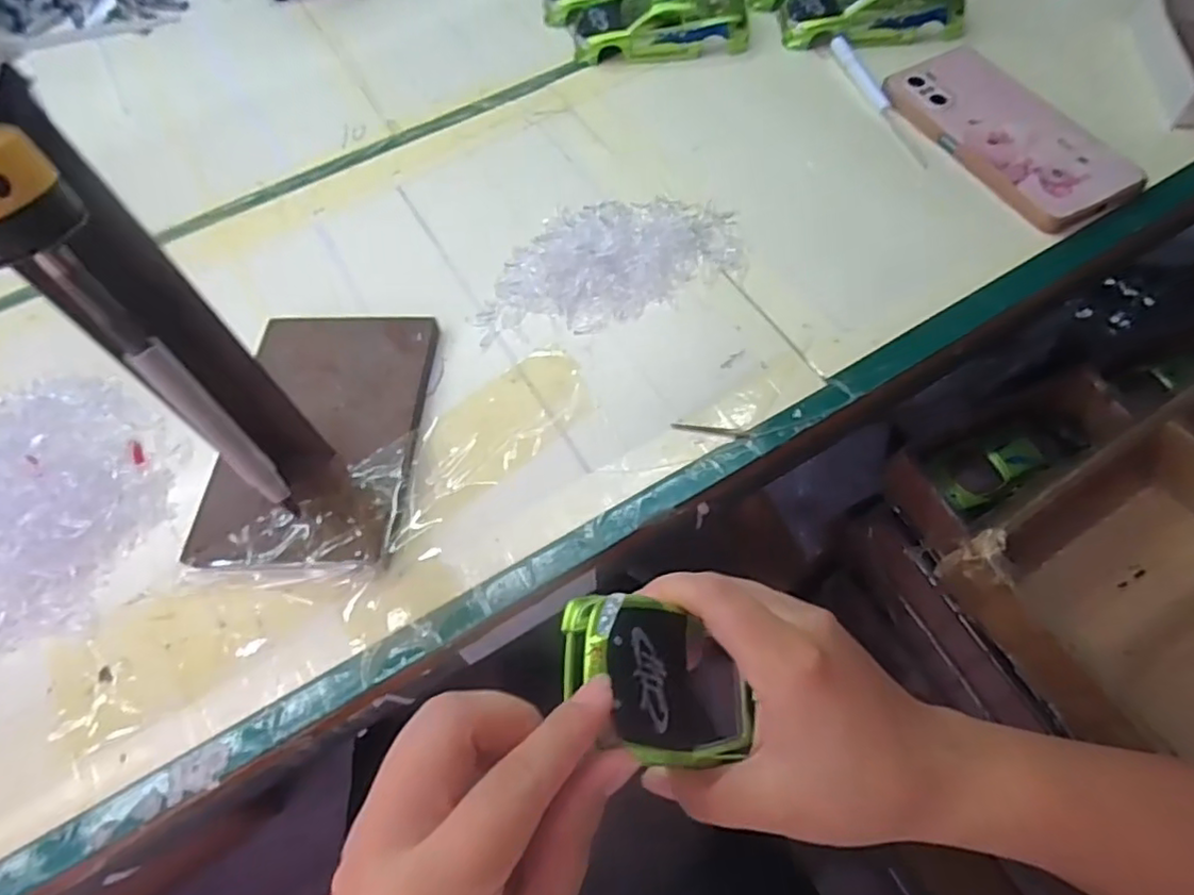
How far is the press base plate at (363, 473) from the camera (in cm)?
35.7
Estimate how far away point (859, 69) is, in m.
0.474
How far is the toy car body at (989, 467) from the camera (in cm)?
45.3
